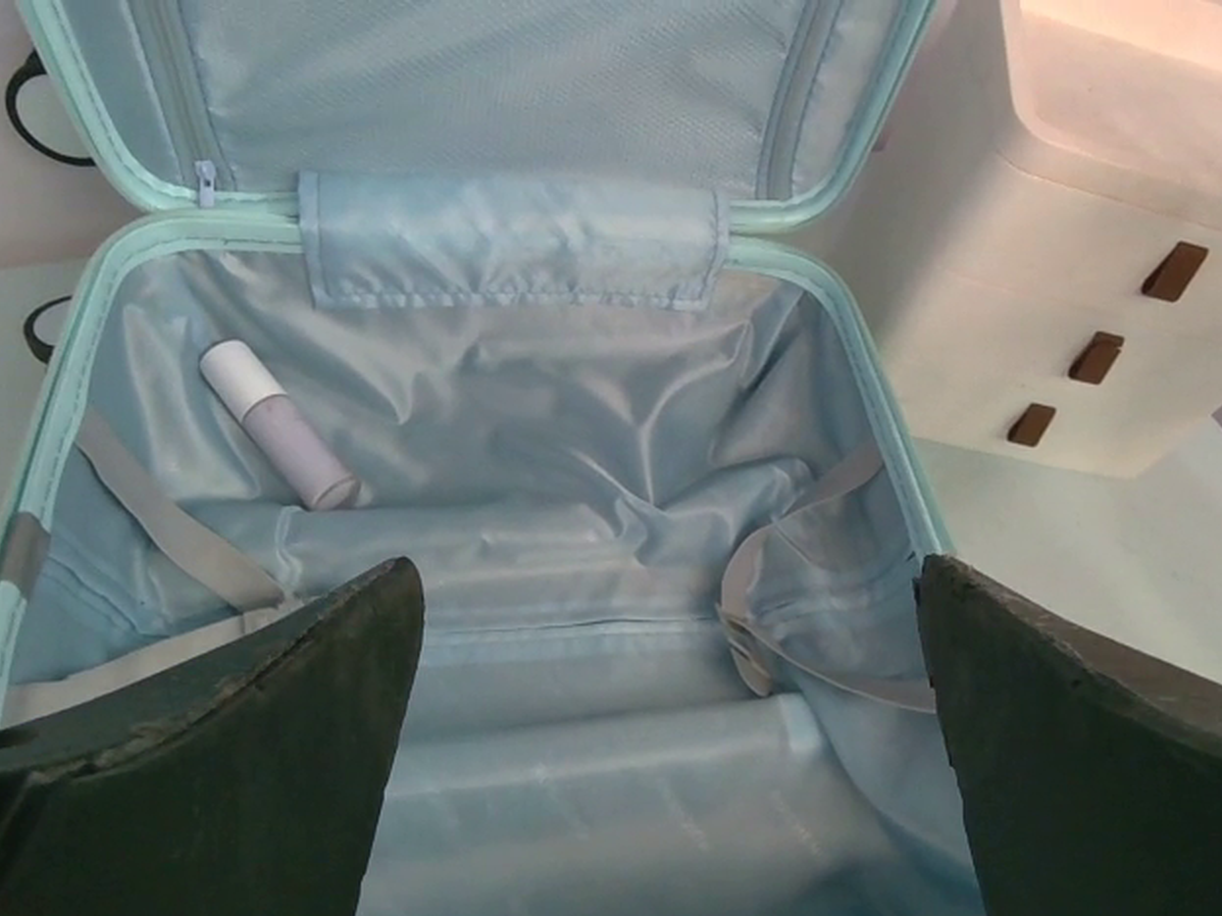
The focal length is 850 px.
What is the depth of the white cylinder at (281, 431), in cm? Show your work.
Physical span: about 11.8 cm
Edge pixels: (213, 348), (342, 506)
Span in pixels = sqrt((342 - 213)^2 + (506 - 348)^2) = 204 px
Distance from the camera = focal length * physical span / span in pixels = 850 * 11.8 / 204 = 49.2 cm
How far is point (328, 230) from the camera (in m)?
0.461
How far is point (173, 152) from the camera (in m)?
0.437
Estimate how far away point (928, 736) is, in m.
0.426
